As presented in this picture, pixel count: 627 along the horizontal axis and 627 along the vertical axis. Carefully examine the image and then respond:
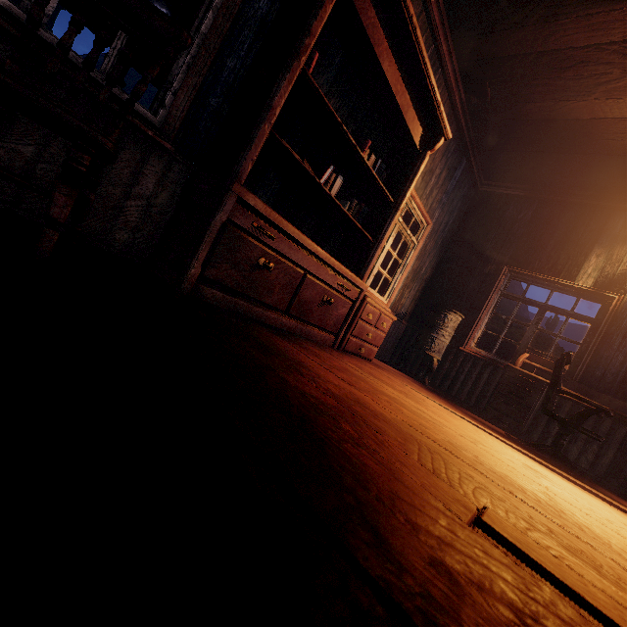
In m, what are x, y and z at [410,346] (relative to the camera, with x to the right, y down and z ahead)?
(1.70, 0.57, 5.45)

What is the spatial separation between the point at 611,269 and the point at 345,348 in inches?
170

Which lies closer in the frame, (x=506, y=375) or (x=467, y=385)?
(x=506, y=375)

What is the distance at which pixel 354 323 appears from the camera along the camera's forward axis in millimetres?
3586

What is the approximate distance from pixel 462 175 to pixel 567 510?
5456 millimetres

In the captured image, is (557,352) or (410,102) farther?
(557,352)

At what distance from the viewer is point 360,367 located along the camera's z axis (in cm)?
294

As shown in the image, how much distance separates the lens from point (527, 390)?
4.24 meters

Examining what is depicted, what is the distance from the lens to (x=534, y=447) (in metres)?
3.51

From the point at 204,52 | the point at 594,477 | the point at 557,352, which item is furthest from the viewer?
the point at 557,352

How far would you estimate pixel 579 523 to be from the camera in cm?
138

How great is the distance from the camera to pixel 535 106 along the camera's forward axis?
4.08 m

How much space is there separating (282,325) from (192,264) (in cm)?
105

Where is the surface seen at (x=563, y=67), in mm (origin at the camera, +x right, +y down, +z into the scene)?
(2784, -2740, 3486)

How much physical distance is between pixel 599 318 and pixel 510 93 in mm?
3370

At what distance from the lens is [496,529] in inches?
31.7

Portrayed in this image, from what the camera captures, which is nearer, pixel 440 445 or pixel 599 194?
pixel 440 445

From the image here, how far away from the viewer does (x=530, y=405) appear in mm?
4188

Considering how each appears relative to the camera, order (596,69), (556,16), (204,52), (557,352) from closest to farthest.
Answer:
1. (204,52)
2. (556,16)
3. (596,69)
4. (557,352)

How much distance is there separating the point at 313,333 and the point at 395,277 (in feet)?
8.43

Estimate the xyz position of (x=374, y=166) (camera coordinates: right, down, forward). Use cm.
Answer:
(67, -162, 345)

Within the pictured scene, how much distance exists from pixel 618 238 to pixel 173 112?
20.1 feet

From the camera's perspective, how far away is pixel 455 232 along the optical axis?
6160 mm
